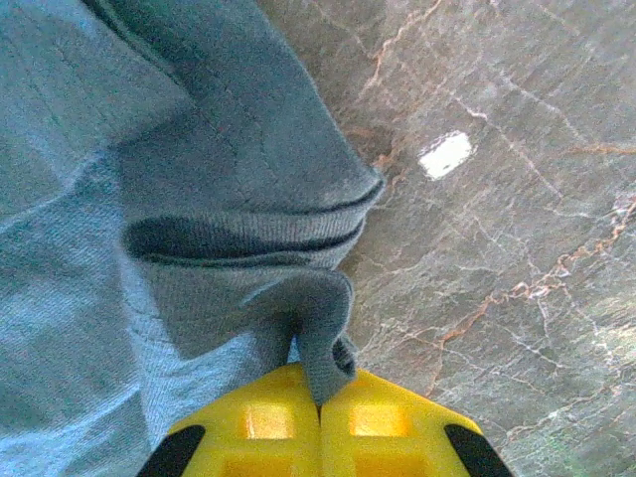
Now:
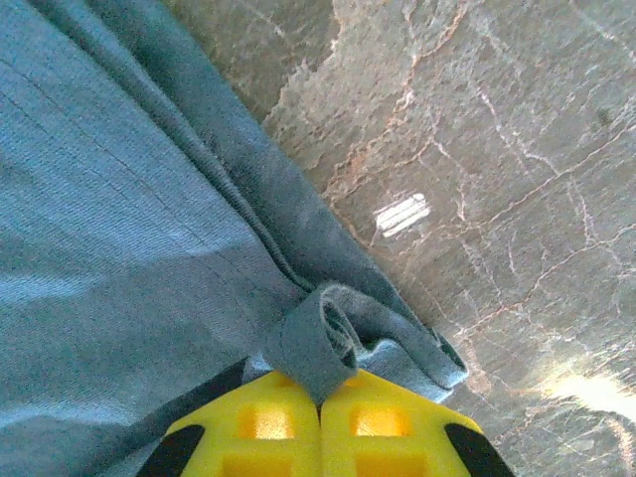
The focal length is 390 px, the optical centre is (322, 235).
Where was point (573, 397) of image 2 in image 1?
out of view
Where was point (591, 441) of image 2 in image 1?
out of view
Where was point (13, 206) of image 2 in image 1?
out of view
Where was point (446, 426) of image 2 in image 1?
on the gripper
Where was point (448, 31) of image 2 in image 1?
out of view
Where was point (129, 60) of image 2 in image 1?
out of view
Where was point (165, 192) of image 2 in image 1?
out of view
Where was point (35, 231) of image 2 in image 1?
out of view
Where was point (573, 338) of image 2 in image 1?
out of view
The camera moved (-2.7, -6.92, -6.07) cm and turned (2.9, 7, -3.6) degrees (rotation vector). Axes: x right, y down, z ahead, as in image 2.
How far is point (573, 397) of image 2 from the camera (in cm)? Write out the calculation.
Match in image 1: out of view, so can't triangulate
Estimated depth: about 15.3 cm
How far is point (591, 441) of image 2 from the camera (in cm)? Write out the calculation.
Match in image 1: out of view, so can't triangulate
Estimated depth: about 17.0 cm
